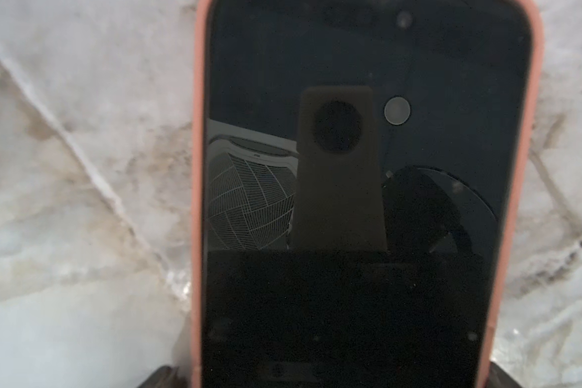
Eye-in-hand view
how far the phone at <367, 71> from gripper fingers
Something like 3.1 in.
